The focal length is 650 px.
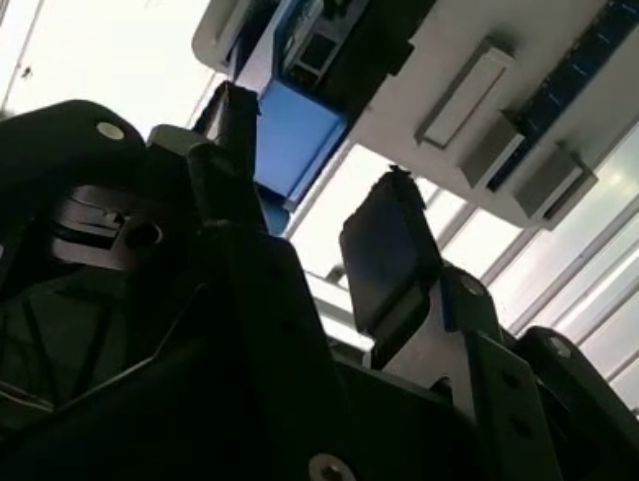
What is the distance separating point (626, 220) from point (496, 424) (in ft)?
1.062

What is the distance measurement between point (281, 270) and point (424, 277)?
0.044m

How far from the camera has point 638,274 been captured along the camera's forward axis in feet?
1.289

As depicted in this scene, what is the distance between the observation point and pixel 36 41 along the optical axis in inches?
11.60

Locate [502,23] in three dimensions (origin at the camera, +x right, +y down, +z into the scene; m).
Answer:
(0.083, -0.099, 0.296)

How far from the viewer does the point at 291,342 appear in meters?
0.078

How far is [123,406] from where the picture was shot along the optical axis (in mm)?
70

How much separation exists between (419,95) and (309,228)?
0.096 meters

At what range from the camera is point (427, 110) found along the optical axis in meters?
0.317

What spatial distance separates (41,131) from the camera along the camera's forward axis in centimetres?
9.3

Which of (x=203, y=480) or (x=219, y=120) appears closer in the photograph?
(x=203, y=480)

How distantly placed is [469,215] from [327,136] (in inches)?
8.78

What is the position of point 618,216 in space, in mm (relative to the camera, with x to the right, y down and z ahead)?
(164, -14, 371)

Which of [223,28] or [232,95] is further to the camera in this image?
[223,28]

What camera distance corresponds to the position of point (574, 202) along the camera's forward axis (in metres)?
0.328

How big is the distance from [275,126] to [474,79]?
0.175m

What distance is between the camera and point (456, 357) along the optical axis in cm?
10.1

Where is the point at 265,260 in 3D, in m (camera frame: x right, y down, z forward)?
(-0.008, 0.003, 0.089)

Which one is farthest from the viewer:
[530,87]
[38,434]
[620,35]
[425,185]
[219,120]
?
[425,185]

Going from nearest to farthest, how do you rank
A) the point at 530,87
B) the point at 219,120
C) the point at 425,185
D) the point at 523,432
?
the point at 523,432
the point at 219,120
the point at 530,87
the point at 425,185

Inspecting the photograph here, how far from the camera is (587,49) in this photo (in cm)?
29.4

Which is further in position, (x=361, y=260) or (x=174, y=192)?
(x=361, y=260)

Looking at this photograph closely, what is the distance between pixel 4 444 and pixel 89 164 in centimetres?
4.6
